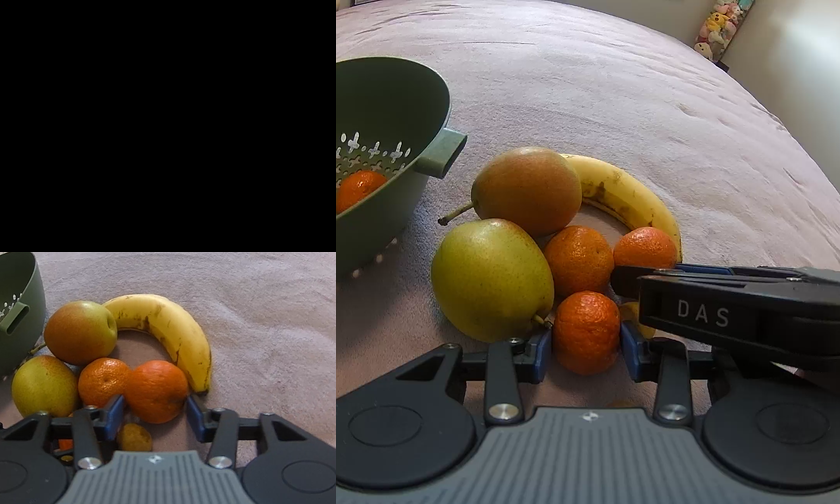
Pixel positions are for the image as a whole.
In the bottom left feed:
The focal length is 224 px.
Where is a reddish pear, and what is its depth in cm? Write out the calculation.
Location: (79, 331)
Endpoints: (68, 302), (92, 361)
Size in pixels = √((92 − 68)² + (361 − 302)²) = 64 px
Real size ≈ 5.4 cm
Depth = focal length × real size ÷ size in pixels = 224 × 5.4 ÷ 64 = 18.9 cm
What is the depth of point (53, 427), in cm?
8.4
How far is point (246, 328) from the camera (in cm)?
20.3
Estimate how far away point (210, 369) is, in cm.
16.9
